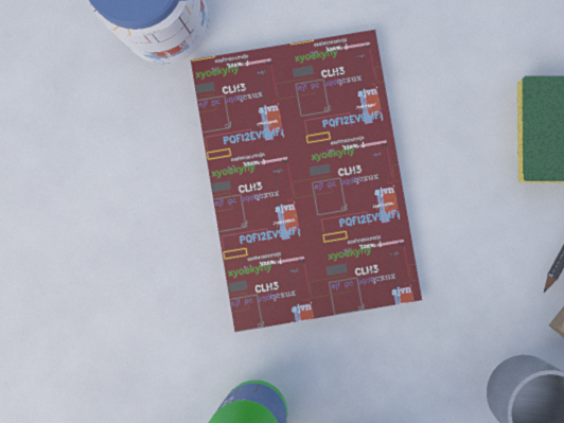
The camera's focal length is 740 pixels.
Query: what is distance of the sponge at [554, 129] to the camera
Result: 60.7 cm
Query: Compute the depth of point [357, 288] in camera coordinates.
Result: 62.6 cm
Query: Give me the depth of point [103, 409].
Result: 64.9 cm
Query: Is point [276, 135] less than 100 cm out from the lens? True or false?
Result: True
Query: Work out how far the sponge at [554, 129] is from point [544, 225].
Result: 8.3 cm
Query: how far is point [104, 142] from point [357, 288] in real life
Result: 25.3 cm
